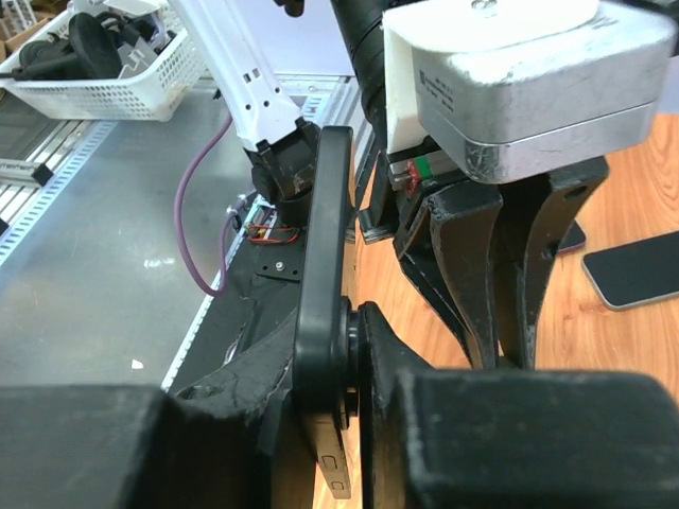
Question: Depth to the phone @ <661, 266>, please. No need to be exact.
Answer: approx. 463 mm

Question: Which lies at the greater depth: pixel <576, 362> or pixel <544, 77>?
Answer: pixel <576, 362>

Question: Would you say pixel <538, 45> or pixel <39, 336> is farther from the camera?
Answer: pixel <39, 336>

